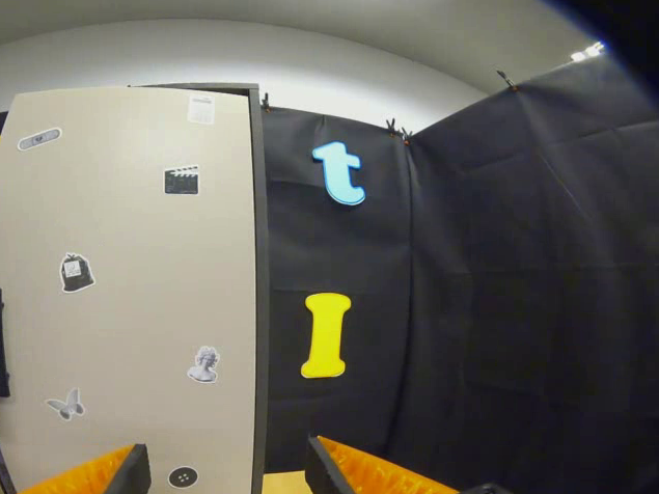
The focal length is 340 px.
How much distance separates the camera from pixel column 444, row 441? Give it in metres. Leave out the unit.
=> 0.791
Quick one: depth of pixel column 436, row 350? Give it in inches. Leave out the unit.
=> 37.1
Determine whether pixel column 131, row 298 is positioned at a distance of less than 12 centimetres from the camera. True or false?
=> False
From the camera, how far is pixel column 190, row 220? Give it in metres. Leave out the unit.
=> 0.327
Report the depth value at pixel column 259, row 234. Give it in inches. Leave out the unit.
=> 15.2
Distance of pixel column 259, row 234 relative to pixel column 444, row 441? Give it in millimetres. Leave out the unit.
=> 879
